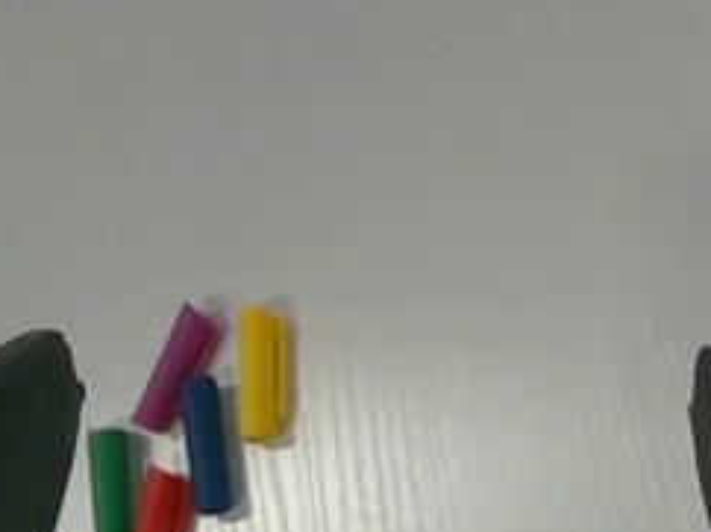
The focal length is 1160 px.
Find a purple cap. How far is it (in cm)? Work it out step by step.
Position in the image: (192, 339)
Edges: (148, 427), (205, 314)
Span in the image = √((205 − 148)² + (427 − 314)²) = 127 px
Physical span ≈ 4.0 cm
Distance = focal length × physical span ÷ span in the image = 1160 × 4.0 ÷ 127 = 36.5 cm
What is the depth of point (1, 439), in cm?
12.4
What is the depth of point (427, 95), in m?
0.373
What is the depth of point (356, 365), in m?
0.348
